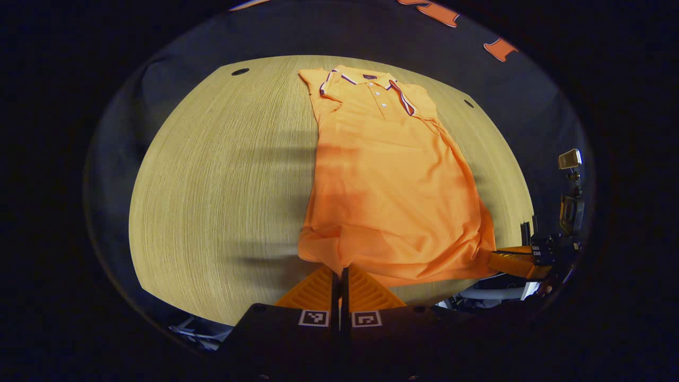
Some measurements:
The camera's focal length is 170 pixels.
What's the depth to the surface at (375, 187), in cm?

21.3 centimetres

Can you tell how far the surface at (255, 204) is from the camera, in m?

0.184 metres

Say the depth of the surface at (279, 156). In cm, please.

21.5 centimetres

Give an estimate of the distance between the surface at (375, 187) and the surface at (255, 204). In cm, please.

15.0 centimetres

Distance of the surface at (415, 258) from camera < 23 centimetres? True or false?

true

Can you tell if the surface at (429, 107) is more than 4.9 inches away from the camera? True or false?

true

